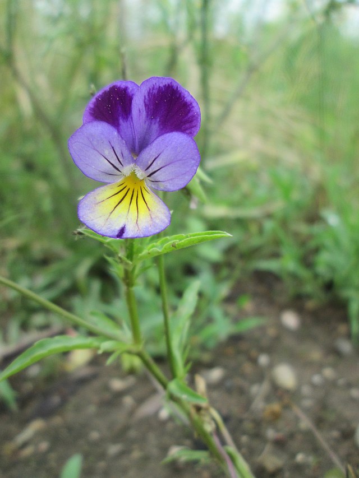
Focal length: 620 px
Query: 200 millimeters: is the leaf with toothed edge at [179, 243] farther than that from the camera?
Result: no
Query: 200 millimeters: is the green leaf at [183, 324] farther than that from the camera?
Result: no
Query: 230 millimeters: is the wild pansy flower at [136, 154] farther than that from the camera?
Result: no
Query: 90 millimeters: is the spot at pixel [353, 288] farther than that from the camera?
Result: yes
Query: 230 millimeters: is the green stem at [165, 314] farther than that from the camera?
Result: no
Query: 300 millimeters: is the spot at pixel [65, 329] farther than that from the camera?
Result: no
